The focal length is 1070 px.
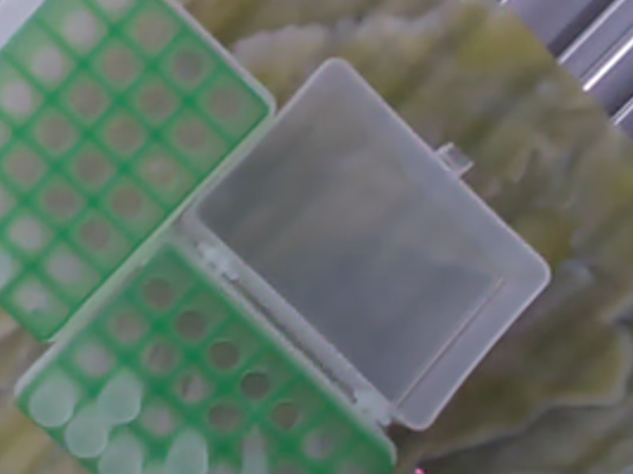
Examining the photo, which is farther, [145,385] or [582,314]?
[582,314]

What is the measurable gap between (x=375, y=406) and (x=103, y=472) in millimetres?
106

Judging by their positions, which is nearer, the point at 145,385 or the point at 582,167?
the point at 145,385

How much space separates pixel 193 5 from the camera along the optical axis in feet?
1.664

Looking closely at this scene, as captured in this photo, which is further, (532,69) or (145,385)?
(532,69)

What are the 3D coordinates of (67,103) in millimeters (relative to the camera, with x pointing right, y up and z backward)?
(-88, 48, -378)

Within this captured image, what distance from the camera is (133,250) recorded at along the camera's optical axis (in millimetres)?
389

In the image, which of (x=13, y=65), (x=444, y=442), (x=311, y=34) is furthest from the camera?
(x=444, y=442)

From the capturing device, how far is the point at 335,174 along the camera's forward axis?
52.2cm

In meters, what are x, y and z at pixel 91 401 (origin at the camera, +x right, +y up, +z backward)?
(-0.083, -0.061, -0.391)

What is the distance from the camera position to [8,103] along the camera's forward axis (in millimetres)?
376

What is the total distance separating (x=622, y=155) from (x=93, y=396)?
11.31 inches

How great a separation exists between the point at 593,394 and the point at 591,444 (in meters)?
0.026

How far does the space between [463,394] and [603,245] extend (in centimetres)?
10.1

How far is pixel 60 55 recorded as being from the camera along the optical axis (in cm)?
37.5

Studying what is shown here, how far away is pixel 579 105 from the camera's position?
0.526 meters

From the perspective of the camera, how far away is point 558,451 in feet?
1.812

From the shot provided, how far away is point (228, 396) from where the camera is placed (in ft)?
1.307

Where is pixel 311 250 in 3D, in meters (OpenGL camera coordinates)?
(-0.002, -0.006, -0.527)

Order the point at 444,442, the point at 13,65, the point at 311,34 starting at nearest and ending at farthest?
the point at 13,65 < the point at 311,34 < the point at 444,442

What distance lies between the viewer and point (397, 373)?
537mm

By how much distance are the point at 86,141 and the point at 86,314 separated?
0.208 ft

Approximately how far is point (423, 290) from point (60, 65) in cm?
23.0
